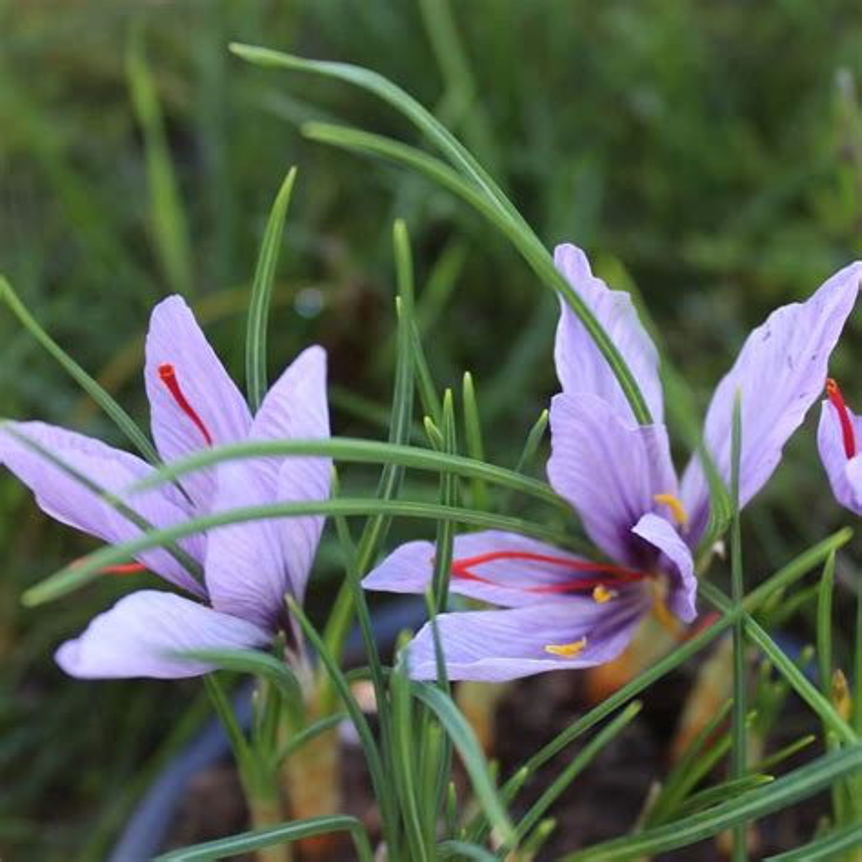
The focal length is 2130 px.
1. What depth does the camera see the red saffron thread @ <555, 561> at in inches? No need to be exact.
Its depth is about 12 in.
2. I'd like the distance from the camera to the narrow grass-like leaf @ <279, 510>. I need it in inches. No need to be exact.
Its depth is about 10 in.
